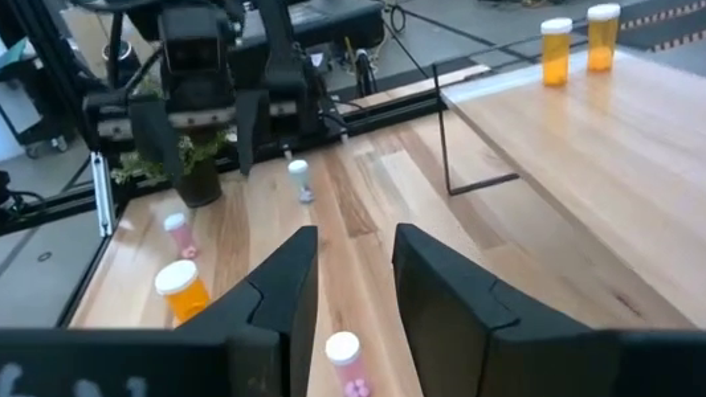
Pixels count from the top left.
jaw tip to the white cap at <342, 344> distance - 10 inches
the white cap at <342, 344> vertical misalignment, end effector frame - 7 inches down
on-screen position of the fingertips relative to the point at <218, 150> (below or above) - below
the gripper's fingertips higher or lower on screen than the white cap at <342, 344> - higher
